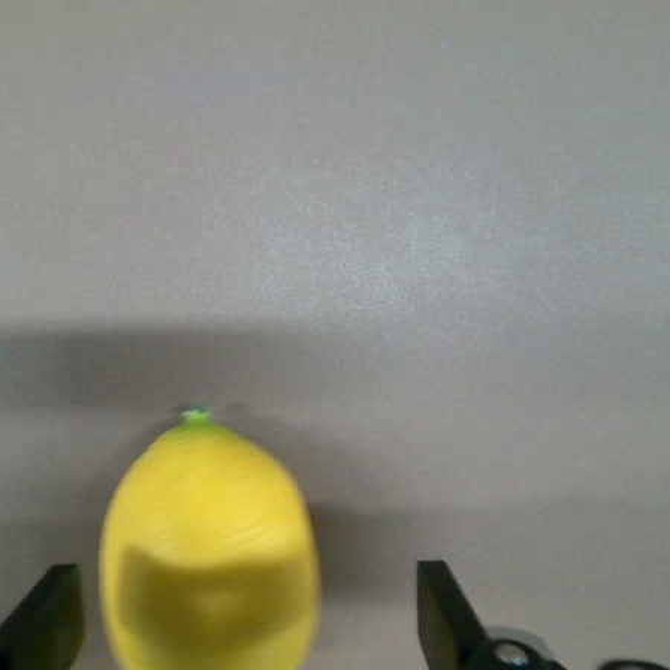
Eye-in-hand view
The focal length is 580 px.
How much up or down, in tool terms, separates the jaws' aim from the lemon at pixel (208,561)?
Up by 0.7 cm.
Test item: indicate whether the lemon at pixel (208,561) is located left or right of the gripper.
Left.
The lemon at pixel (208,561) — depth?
Approximately 15.4 cm.
